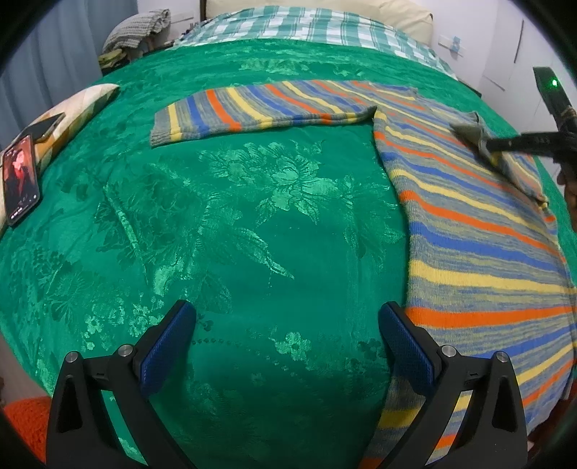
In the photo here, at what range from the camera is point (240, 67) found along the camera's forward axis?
28.9cm

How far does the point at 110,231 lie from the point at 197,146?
0.092 m

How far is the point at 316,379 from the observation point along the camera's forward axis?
0.264ft

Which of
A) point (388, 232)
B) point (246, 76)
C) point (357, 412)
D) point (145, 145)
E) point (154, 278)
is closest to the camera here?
point (357, 412)

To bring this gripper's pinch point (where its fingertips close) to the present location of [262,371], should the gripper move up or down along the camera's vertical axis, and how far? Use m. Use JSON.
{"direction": "down", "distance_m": 0.022}

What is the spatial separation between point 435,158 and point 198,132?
0.217 m

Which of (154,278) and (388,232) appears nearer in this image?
(154,278)

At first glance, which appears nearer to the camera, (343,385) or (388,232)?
(343,385)

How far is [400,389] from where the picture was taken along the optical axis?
7.4 centimetres

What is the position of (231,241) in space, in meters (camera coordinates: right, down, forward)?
(-0.028, 0.002, 0.114)

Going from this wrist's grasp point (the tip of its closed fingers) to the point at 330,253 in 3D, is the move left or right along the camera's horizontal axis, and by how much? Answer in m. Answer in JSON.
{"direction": "right", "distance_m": 0.023}

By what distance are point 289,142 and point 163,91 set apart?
0.247 m

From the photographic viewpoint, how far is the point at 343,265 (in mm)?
110

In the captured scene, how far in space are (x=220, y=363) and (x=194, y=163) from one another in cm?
13.0

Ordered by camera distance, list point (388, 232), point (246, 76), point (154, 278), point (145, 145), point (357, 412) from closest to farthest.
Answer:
point (357, 412)
point (154, 278)
point (388, 232)
point (145, 145)
point (246, 76)

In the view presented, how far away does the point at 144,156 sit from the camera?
14.9 centimetres

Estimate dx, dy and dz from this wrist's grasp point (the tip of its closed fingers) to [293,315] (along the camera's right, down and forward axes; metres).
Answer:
(0.003, 0.000, -0.035)

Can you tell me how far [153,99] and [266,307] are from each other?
1.046 ft

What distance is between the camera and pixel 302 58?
353 mm

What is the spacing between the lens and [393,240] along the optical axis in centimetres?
11.9

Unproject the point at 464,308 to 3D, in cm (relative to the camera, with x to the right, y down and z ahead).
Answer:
(10.3, 4.1, 9.4)

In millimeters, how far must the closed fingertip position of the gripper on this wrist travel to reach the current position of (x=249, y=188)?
68

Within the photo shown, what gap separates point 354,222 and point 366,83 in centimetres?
28.5

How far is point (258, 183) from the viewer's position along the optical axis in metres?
0.137

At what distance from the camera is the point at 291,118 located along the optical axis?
0.579ft

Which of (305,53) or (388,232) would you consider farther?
(305,53)

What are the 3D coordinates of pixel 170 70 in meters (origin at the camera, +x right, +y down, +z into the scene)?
(-0.234, -0.336, 0.311)
